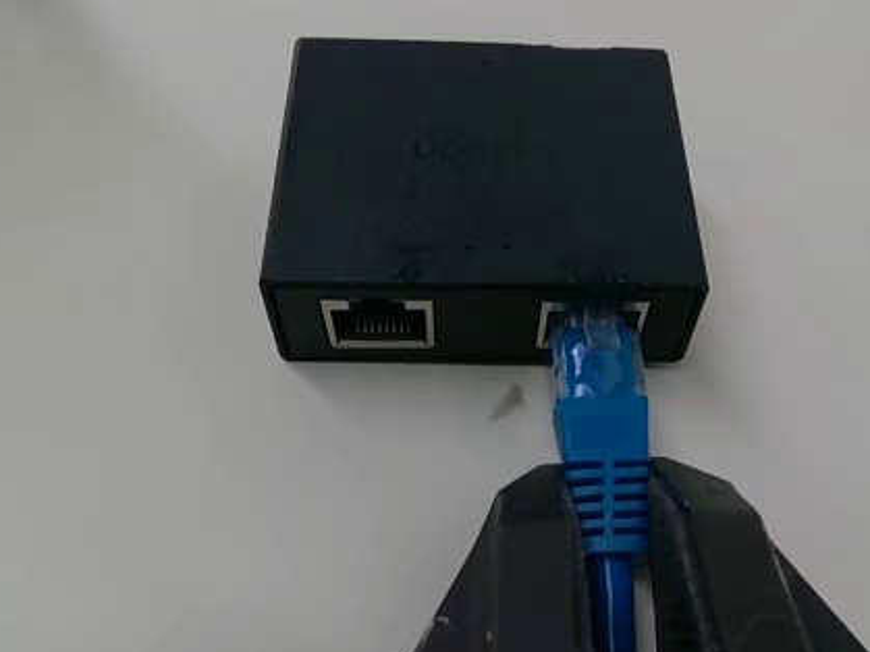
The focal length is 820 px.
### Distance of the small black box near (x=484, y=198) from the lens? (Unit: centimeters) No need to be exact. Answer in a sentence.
From where the picture was taken, the small black box near (x=484, y=198) is about 10 centimeters away.

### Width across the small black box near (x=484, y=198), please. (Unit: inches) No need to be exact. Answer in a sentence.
To fit around the small black box near (x=484, y=198), the fingers should spread 2 inches.

